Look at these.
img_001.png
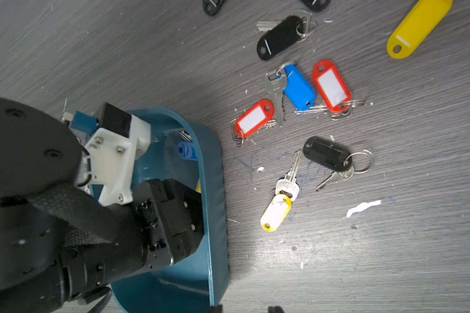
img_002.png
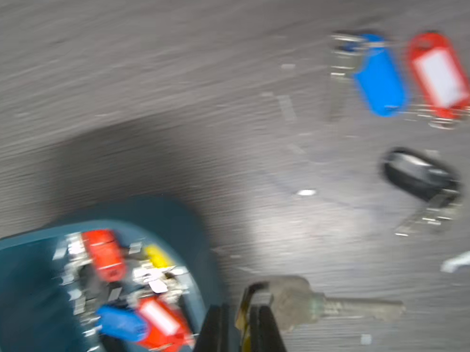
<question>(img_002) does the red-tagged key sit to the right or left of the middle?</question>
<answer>right</answer>
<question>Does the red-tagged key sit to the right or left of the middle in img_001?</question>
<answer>right</answer>
